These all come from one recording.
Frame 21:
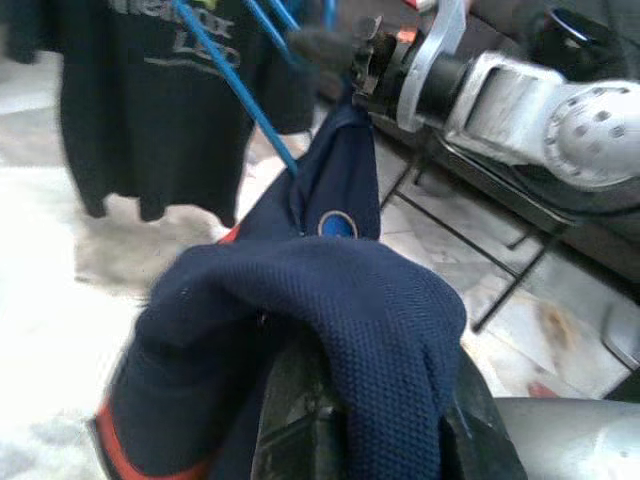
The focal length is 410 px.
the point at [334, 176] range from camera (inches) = 11
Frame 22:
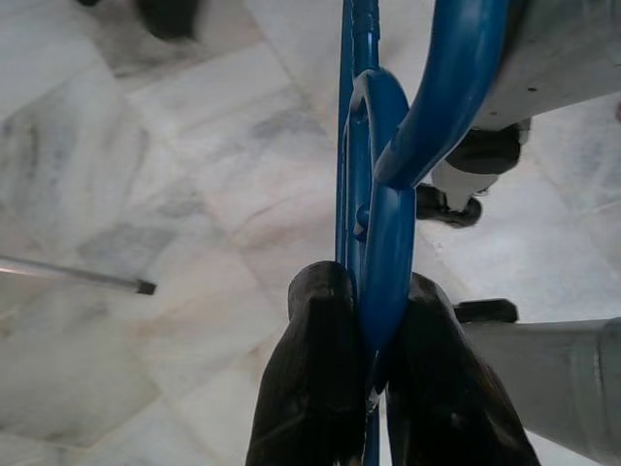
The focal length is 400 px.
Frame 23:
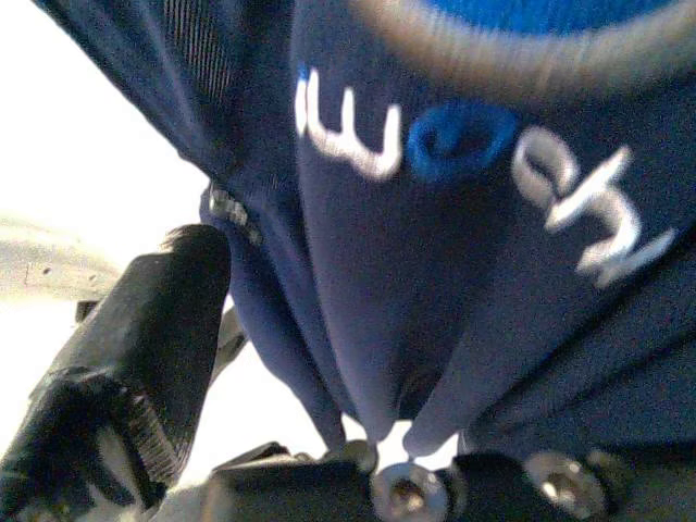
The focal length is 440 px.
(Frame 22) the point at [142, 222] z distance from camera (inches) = 31
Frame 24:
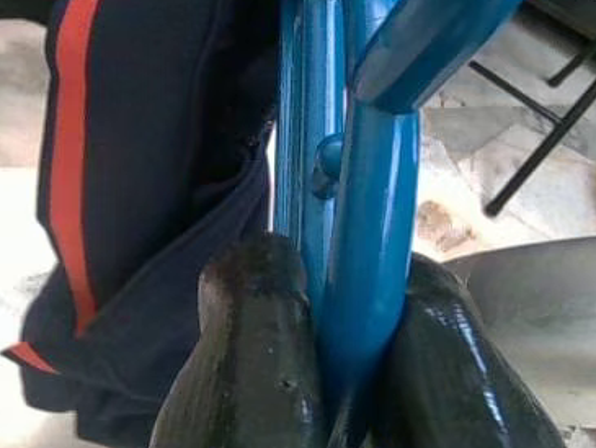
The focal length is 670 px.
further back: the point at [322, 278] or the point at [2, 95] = point at [2, 95]
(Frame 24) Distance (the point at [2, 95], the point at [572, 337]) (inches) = 36
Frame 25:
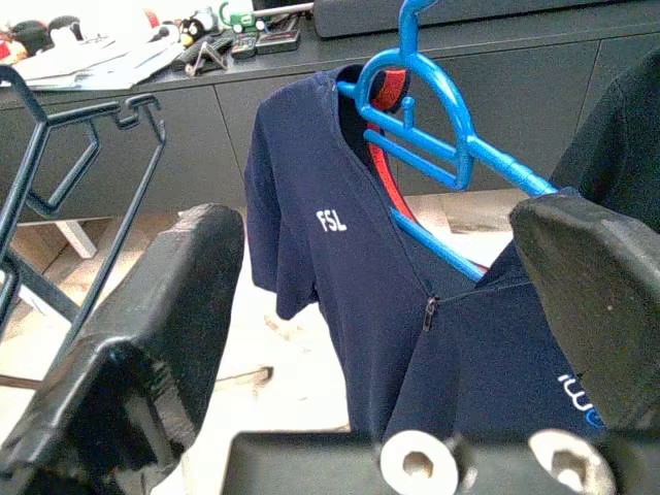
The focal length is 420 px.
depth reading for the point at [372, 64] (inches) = 9
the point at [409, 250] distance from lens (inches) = 11
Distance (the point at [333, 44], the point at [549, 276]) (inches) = 37
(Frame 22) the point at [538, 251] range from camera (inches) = 32
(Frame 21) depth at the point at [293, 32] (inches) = 11
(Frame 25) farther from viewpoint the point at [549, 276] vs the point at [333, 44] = point at [333, 44]
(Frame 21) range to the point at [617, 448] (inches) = 9
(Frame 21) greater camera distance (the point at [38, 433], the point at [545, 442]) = point at [38, 433]
